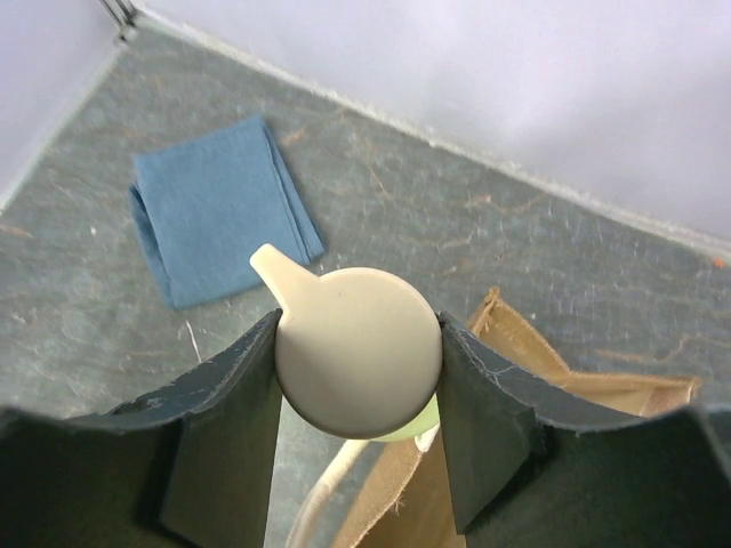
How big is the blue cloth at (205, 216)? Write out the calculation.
True size ≈ 21.7 cm
Edges: (139, 243), (293, 181)
Size in pixels = √((293 − 139)² + (243 − 181)²) = 166 px
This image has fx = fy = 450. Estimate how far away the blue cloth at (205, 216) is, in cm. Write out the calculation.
Depth = focal length × true size ÷ size in pixels = 450 × 21.7 ÷ 166 = 58.8 cm
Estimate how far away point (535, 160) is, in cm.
55.5
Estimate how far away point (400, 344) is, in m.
0.123
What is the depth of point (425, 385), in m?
0.123
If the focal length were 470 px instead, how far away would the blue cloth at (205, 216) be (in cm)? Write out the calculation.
Depth = focal length × true size ÷ size in pixels = 470 × 21.7 ÷ 166 = 61.4 cm
